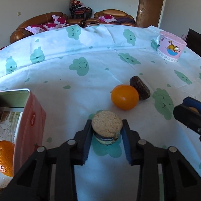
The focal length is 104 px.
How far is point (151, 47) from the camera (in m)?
0.332
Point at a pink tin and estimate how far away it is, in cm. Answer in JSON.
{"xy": [30, 122], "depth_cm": 8.8}
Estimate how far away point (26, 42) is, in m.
0.201
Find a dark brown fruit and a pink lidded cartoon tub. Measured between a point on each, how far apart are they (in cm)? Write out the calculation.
Dark brown fruit: at (140, 87), depth ≈ 14.8 cm
Pink lidded cartoon tub: at (170, 46), depth ≈ 25.2 cm
Offset in the image plane ≈ 20.8 cm
Depth offset = 25.2 - 14.8 = 10.4 cm
Straight-line distance = sqrt(offset in the image plane^2 + depth offset^2) = sqrt(20.8^2 + 10.4^2) = 23.3 cm
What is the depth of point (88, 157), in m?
0.104
